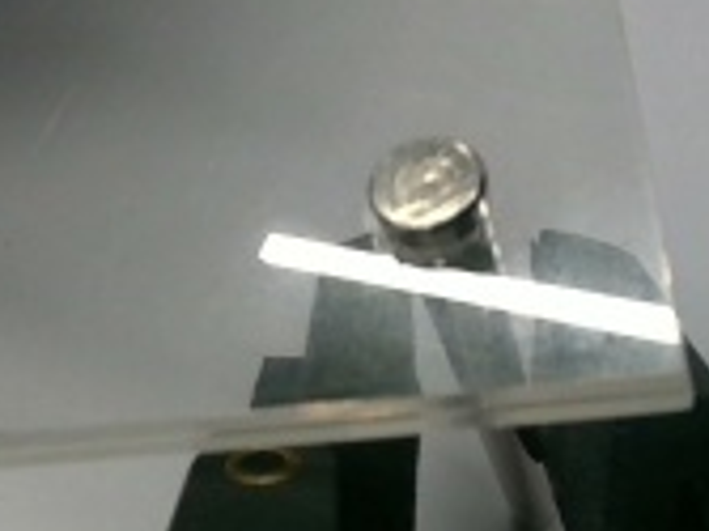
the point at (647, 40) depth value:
16.6 cm
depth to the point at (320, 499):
6.8 cm
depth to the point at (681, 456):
7.3 cm
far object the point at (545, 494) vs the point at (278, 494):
the point at (545, 494)
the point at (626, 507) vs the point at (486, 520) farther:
the point at (486, 520)
